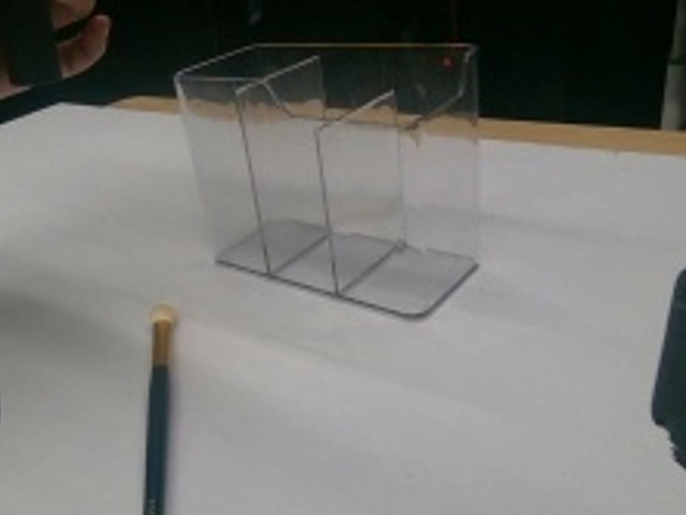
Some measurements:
**Quick one: the surface at (x=513, y=197) nearer the lens than the surface at (x=48, y=125)? Answer in JSON.**
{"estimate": true}

**Quick one: the surface at (x=495, y=286) nearer the lens than the surface at (x=591, y=364)? Answer in JSON.**
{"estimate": false}

**Quick one: the surface at (x=535, y=125) nearer the lens than the surface at (x=491, y=429)? Answer in JSON.**
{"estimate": false}

**how far away is the surface at (x=588, y=386) from the camera in this shot
Answer in centimeters. A rough figure will do. Answer in JSON.**
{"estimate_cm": 25}

**I want to know how far the surface at (x=535, y=125) is from the surface at (x=48, y=125). Answer in centimeters. A rough figure will do. Answer in JSON.**
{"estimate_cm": 46}

